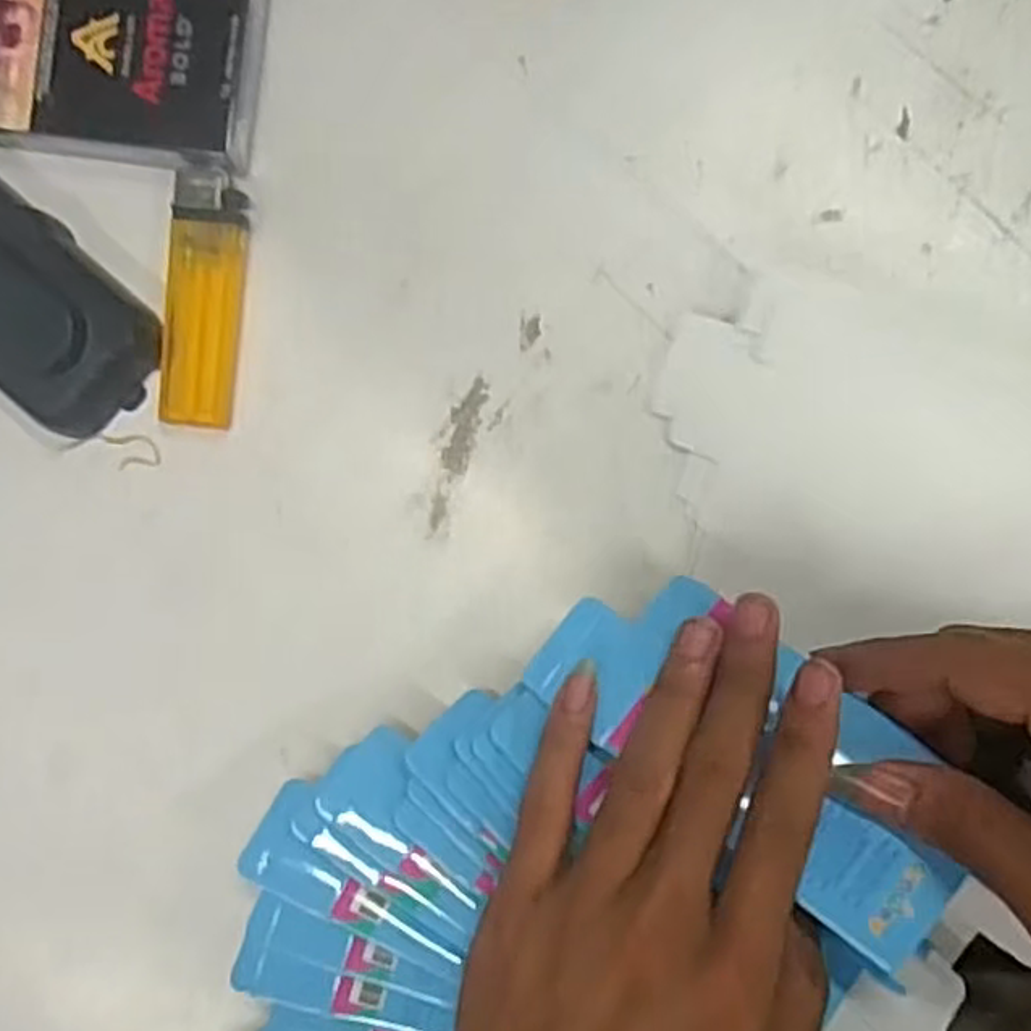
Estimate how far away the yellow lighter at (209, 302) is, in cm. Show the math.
Endpoints: (214, 174), (192, 429)
Physical span ~ 8.3 cm
Span in pixels = sqrt((214 - 192)**2 + (429 - 174)**2) = 256 px
Focal length ~ 1030 px
Depth = focal length * physical span / span in pixels = 1030 * 8.3 / 256 = 33.4 cm
